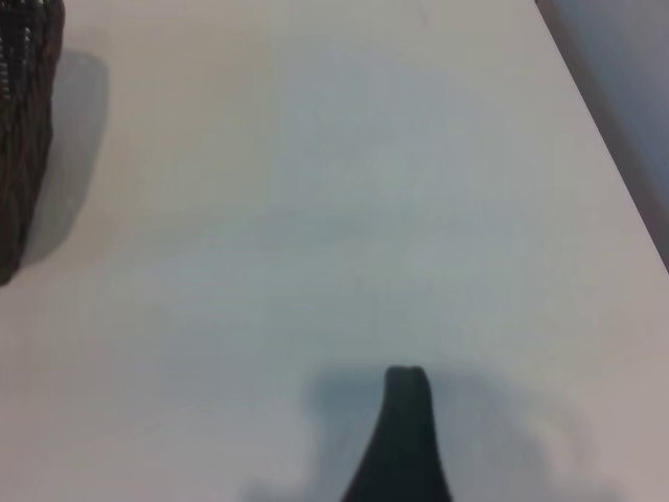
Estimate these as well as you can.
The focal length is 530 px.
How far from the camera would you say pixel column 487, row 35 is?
Approximately 493 millimetres.

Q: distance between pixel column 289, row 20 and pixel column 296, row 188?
Approximately 221 millimetres.

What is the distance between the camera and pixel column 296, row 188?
Approximately 361 millimetres.

